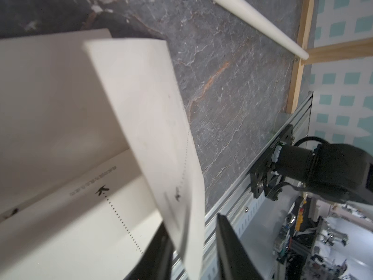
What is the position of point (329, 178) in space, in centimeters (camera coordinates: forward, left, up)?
(24.0, -22.8, -5.8)

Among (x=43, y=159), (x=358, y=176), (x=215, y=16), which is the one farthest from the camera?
(x=358, y=176)

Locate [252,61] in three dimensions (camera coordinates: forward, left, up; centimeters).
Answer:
(21.3, -9.3, 10.3)

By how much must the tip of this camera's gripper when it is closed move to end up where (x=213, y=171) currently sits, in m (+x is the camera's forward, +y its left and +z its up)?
(0.106, -0.031, 0.011)

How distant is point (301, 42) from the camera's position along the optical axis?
0.306 m

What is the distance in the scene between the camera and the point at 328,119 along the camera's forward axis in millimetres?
490

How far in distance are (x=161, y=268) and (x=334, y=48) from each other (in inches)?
16.11

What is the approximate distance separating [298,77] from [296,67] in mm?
20

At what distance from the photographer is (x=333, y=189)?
24.2cm

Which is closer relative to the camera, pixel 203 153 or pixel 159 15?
pixel 159 15

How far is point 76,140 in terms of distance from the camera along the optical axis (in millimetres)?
97

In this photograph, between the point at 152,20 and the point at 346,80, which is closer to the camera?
the point at 152,20

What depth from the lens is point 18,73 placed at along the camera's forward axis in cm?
7.7

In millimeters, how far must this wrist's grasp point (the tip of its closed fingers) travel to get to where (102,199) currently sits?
67

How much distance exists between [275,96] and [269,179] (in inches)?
6.43

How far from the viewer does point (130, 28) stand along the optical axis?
0.105 m

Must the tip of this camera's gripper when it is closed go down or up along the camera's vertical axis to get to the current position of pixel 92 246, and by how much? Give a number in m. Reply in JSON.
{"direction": "down", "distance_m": 0.023}

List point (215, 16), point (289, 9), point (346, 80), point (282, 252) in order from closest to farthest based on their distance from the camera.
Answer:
point (215, 16) → point (289, 9) → point (346, 80) → point (282, 252)

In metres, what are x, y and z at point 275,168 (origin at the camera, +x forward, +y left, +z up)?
(0.322, -0.188, -0.056)

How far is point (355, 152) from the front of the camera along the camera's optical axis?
231 mm

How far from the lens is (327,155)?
9.99 inches

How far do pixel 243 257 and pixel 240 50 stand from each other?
20.1cm

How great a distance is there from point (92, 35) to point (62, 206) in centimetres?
9.7

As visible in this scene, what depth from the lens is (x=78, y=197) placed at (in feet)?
0.343

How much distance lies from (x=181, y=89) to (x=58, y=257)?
0.142 meters

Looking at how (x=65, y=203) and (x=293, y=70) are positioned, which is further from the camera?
(x=293, y=70)

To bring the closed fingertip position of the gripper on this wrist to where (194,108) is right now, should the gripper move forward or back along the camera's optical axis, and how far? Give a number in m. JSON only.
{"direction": "forward", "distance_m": 0.061}
